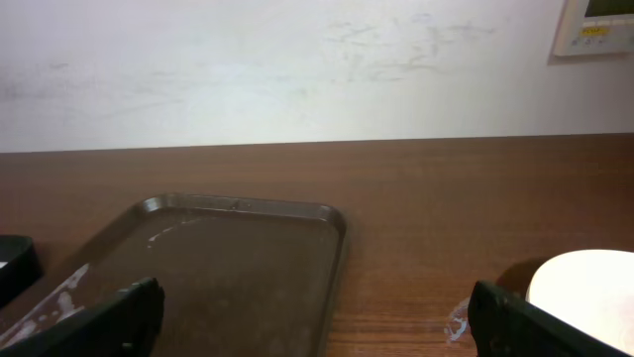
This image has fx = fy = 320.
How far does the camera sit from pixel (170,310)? approx. 30.1 cm
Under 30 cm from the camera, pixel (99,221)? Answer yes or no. no
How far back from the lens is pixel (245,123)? approx. 63.1 cm
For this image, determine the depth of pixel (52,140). approx. 67.8 cm
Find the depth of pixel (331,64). approx. 56.6 cm
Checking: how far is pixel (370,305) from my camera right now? approx. 29.4 cm
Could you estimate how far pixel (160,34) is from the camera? approx. 55.9 cm
